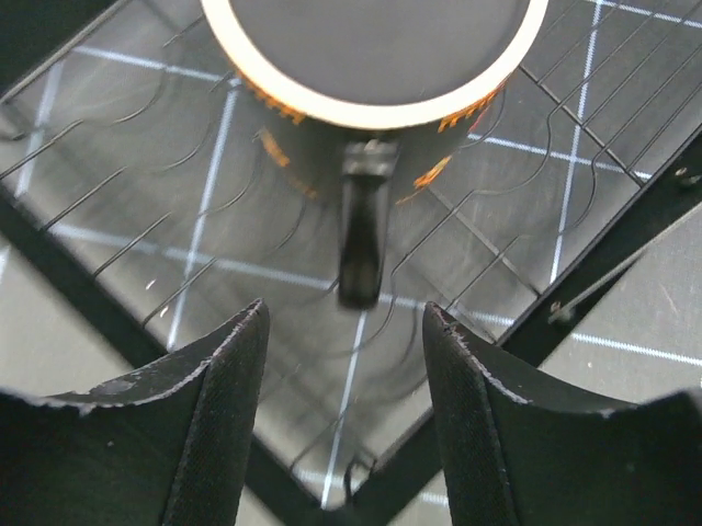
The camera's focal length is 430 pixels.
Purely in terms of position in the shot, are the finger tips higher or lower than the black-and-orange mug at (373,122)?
The finger tips are lower in the shot.

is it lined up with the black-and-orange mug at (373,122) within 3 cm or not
no

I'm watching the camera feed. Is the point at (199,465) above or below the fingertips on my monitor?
In the camera image, the point at (199,465) is below the fingertips.

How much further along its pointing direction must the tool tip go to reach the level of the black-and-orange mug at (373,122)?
Estimated 2.5 cm.

